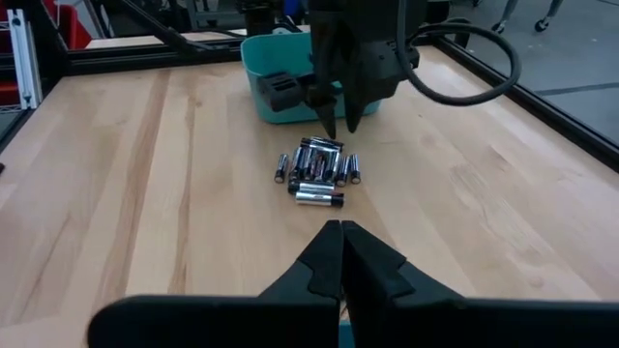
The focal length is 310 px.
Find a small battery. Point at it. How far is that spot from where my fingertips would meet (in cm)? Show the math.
Where the fingertips would meet: pixel (342, 229), depth ≈ 10.9 cm
Small battery: pixel (310, 198), depth ≈ 32.2 cm
Ahead = object depth - fingertip depth = 32.2 - 10.9 = 21.3 cm
Right of the fingertips ≈ -1.2 cm
Down from the fingertips ≈ 0.5 cm
Distance = sqrt(ahead^2 + right^2 + down^2) = sqrt(21.3^2 + (-1.2)^2 + 0.5^2) = 21.3 cm
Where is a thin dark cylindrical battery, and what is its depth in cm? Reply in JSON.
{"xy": [355, 174], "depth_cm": 34.9}
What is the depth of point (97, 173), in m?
0.357
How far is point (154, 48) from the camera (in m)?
0.586
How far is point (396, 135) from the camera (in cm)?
42.0
